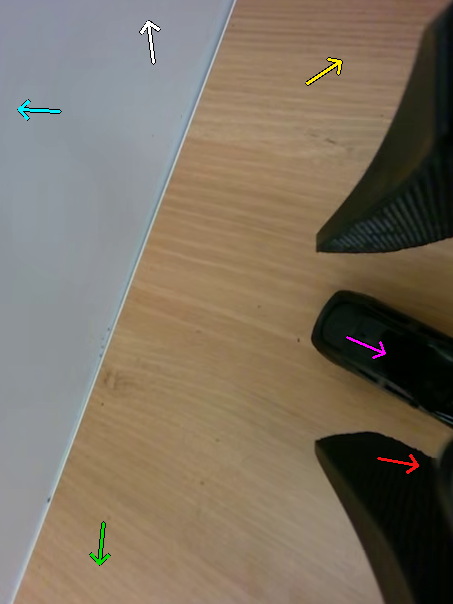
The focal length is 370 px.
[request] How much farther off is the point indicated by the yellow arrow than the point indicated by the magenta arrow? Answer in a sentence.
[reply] That's about 3.9 cm.
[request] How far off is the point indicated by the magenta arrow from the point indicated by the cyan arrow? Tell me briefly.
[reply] About 18.2 cm, straight-line.
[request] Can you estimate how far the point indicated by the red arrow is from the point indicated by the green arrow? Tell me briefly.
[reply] About 16.2 cm.
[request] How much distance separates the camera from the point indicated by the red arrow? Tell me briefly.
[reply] Roughly 10.0 cm from the viewpoint.
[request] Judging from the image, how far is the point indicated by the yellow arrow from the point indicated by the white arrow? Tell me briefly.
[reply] 9.2 cm
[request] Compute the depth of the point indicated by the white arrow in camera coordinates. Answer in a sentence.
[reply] It's 17.4 cm away.
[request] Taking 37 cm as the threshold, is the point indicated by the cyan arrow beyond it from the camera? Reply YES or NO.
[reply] NO
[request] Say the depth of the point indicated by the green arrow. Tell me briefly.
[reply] Close to 18.0 cm.
